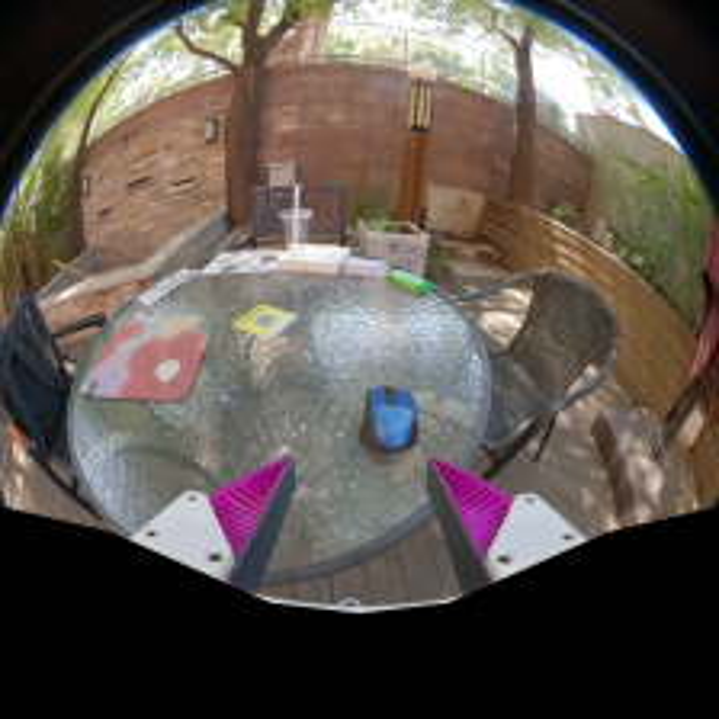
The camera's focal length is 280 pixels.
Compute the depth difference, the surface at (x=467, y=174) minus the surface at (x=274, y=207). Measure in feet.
5.9 ft, approximately.

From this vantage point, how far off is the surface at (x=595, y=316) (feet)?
The surface at (x=595, y=316) sits about 2.2 ft away.

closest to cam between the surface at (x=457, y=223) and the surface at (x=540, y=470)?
Should be the surface at (x=540, y=470).

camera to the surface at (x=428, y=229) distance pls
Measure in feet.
Close to 10.6 ft.

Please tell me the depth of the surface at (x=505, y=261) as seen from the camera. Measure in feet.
Around 9.7 ft.

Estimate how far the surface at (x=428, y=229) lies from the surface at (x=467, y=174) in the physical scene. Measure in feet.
That's roughly 3.5 ft.

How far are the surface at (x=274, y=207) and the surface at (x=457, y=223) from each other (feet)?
Looks like 9.3 ft.

